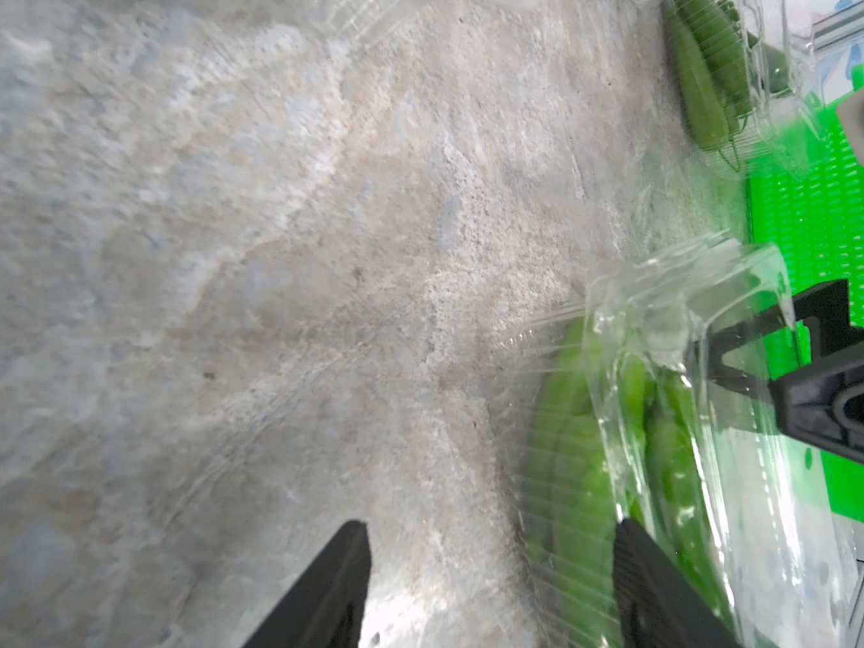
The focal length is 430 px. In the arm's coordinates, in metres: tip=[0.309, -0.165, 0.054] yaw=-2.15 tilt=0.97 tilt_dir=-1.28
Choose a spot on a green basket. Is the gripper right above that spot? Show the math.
Green basket: at (830, 214)
Spot straight below the gripper: (396, 502)
Error right in the picture ≈ 0.349 m
Error up in the picture ≈ 0.157 m
Picture right, in the arm's axes = (cos(yaw), sin(yaw)) = (cos(-2.15), sin(-2.15)) = (-0.547, -0.837)
Picture up, in the arm's axes = (-sin(yaw), cos(yaw)) = (0.837, -0.547)
Move = error right × picture right + error up × picture up = 0.349 × (-0.547, -0.837) + 0.157 × (0.837, -0.547) = (-0.059, -0.378) m
New position = tip + move = (0.309, -0.165) + (-0.059, -0.378) = (0.250, -0.543) m
Distance to move = √((-0.059)² + (-0.378)²) = 0.383 m
Lined up (within 0.02 m)? 0.383 ≥ 0.02, so no
